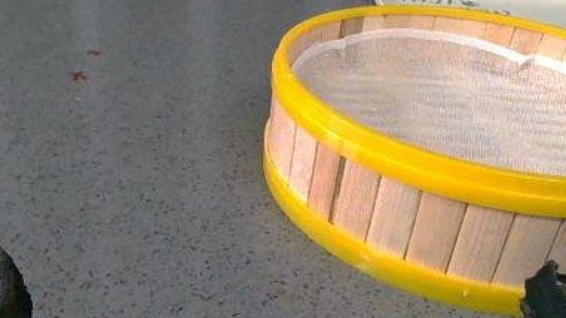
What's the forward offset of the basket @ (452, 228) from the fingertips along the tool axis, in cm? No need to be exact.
12 cm
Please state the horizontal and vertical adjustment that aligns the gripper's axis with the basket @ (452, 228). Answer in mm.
84 mm to the right, 68 mm down
